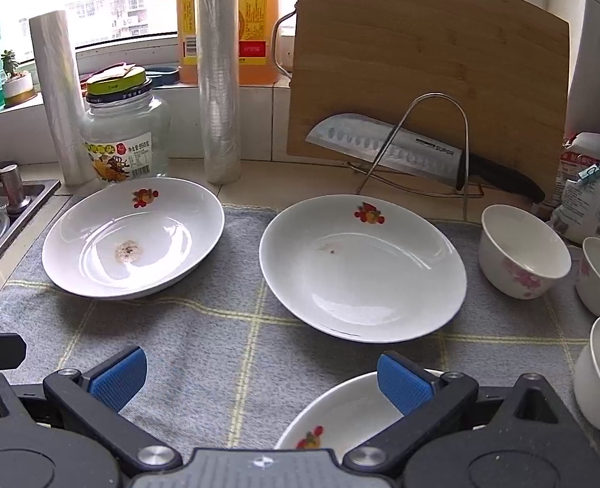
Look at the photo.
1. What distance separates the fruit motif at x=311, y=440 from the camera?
187 mm
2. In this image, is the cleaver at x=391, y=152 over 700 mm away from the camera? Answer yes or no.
No
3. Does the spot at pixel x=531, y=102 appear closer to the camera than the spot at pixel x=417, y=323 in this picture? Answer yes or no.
No
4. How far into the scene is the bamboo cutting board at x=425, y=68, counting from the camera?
346 mm
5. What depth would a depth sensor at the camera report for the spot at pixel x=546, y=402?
68 mm
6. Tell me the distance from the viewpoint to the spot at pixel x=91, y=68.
497 mm
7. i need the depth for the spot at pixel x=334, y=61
349 mm
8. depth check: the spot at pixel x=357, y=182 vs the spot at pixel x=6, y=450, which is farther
The spot at pixel x=357, y=182
